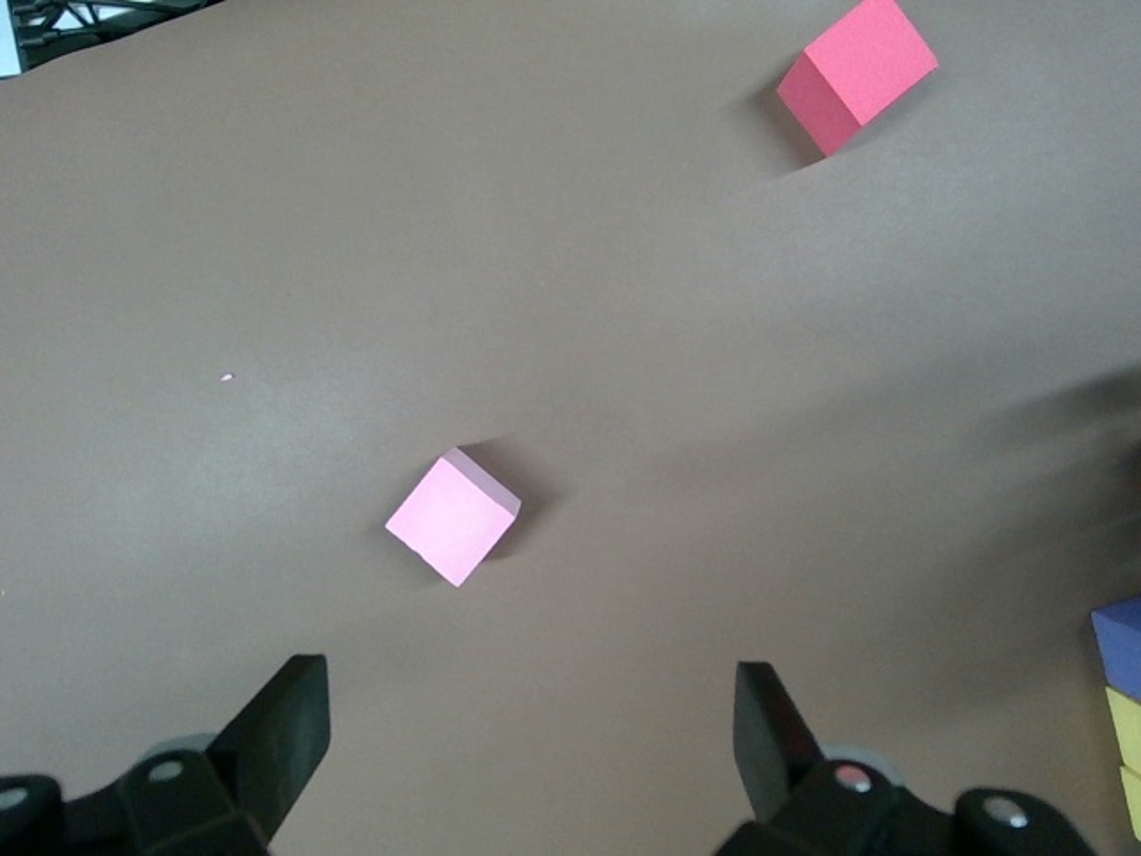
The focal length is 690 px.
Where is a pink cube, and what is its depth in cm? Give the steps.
Pixel: (849, 75)
Endpoints: (824, 35), (885, 107)
Apparent size = √((885 − 824)² + (107 − 35)²) = 94 px
Real size ≈ 5.8 cm
Depth = focal length × real size ÷ apparent size = 690 × 5.8 ÷ 94 = 42.6 cm
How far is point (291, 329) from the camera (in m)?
0.492
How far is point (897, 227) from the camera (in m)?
0.486
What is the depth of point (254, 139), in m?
0.481
